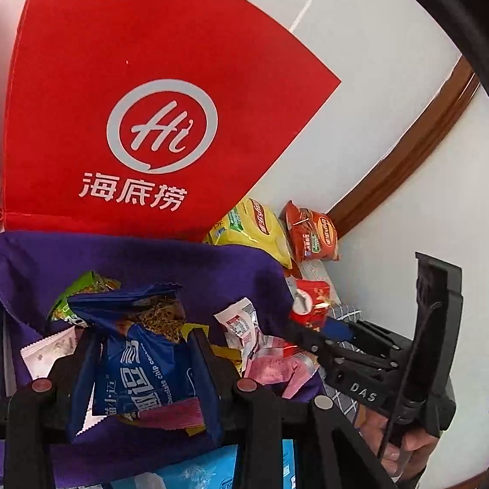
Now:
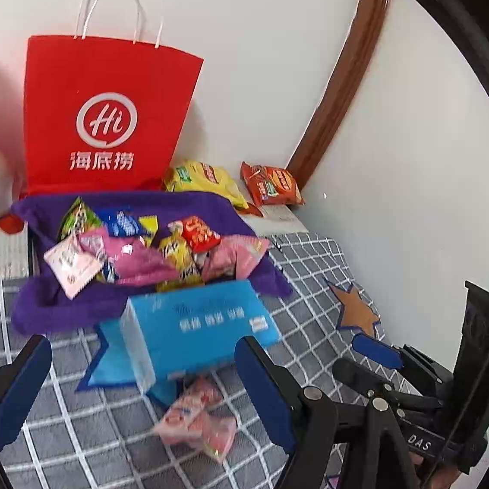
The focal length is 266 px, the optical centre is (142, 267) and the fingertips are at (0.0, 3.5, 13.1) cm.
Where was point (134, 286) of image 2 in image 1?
[161, 430]
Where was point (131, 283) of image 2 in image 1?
[157, 426]
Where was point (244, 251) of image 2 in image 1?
[302, 368]
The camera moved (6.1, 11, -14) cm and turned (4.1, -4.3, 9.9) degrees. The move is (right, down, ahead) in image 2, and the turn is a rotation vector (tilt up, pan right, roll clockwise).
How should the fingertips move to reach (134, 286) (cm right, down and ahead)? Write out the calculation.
In image 1: (161, 430)
Lens distortion: too large to triangulate
Estimated depth ≈ 32.5 cm
Right of the camera = (x − centre x) × depth / focal length = (134 − 142) × 32.5 / 266 = -1.0 cm
Down from the camera = (y − centre y) × depth / focal length = (286 − 267) × 32.5 / 266 = 2.3 cm
From the fingertips = (right, down, depth) − fingertips = (-1.0, 2.3, 32.5) − (0.0, 3.5, 13.1) = (-1.0, -1.2, 19.4) cm
Between the fingers? no
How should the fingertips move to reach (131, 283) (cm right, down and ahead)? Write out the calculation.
In image 1: (157, 426)
Lens distortion: too large to triangulate
Estimated depth ≈ 30.1 cm
Right of the camera = (x − centre x) × depth / focal length = (131 − 142) × 30.1 / 266 = -1.2 cm
Down from the camera = (y − centre y) × depth / focal length = (283 − 267) × 30.1 / 266 = 1.8 cm
From the fingertips = (right, down, depth) − fingertips = (-1.2, 1.8, 30.1) − (0.0, 3.5, 13.1) = (-1.2, -1.7, 17.0) cm
Between the fingers? no
